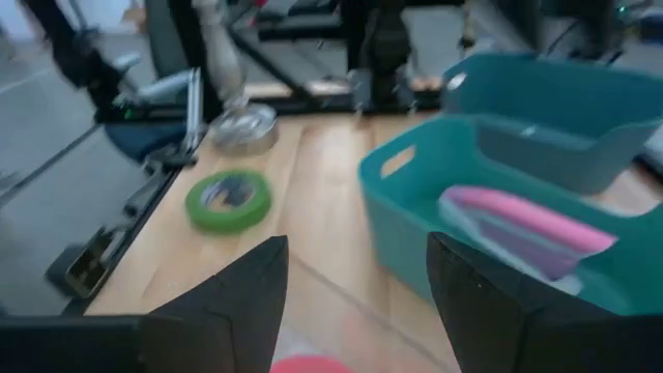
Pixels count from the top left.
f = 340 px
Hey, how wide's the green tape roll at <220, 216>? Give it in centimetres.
11.3 cm

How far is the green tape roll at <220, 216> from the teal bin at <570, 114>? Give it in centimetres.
57.2 cm

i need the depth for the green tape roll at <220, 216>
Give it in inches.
17.6 in

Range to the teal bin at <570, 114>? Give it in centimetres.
54.4 cm

